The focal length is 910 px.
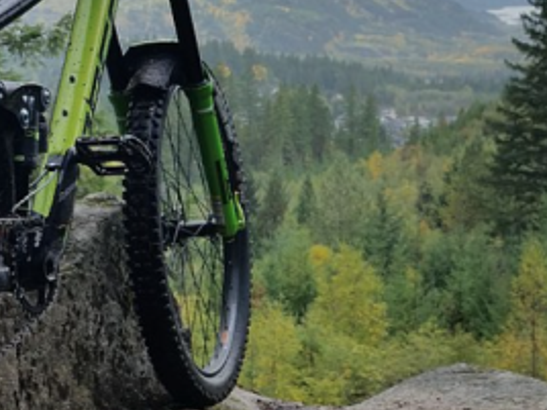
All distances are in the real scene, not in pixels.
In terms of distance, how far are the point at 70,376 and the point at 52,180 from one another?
154 centimetres

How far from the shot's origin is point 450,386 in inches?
353

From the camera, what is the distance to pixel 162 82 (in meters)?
4.85

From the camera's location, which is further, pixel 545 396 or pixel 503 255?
pixel 503 255

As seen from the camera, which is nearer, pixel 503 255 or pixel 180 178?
pixel 180 178

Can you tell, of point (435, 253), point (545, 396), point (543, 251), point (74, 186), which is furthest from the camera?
point (435, 253)

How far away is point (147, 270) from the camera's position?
15.4ft

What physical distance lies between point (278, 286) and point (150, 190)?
48369 millimetres

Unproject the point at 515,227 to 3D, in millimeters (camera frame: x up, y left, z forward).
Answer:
(-1072, -11418, 41606)

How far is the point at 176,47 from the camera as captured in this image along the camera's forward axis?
17.0ft

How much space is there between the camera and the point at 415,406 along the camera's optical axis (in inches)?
320

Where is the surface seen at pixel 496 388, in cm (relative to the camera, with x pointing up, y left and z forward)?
(-181, -220, 869)

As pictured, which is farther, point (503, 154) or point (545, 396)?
point (503, 154)

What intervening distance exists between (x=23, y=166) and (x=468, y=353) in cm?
3540

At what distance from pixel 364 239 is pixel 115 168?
49.0m

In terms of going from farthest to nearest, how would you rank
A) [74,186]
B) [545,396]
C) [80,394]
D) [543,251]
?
[543,251] → [545,396] → [80,394] → [74,186]

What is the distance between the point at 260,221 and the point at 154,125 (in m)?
68.5

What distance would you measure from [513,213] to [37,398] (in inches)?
1515

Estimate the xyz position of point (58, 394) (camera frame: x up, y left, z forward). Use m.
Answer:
(-0.99, 1.09, 4.94)

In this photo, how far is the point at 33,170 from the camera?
3.97m

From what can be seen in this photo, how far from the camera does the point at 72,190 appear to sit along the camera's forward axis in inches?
163

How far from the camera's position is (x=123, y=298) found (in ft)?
18.4

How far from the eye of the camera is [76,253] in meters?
5.38
